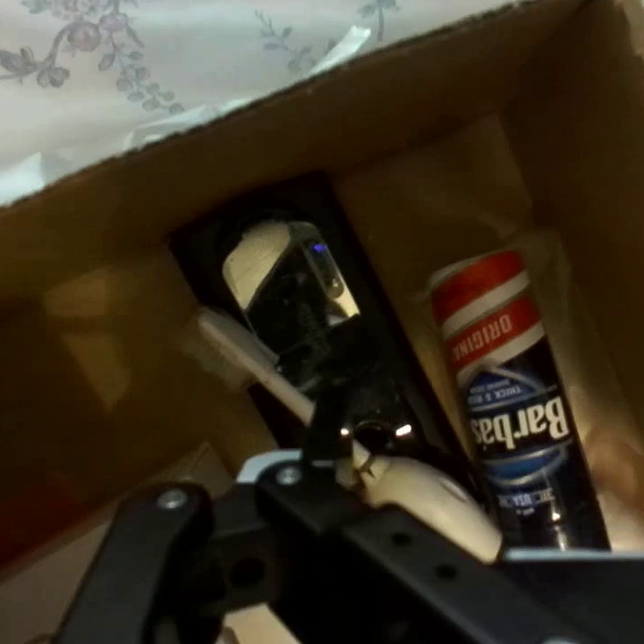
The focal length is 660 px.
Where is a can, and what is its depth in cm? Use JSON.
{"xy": [529, 448], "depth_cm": 20.8}
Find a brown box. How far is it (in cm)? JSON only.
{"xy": [493, 131], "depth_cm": 25.4}
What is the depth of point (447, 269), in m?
0.22
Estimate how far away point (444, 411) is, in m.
0.25
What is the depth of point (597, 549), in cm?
21.4
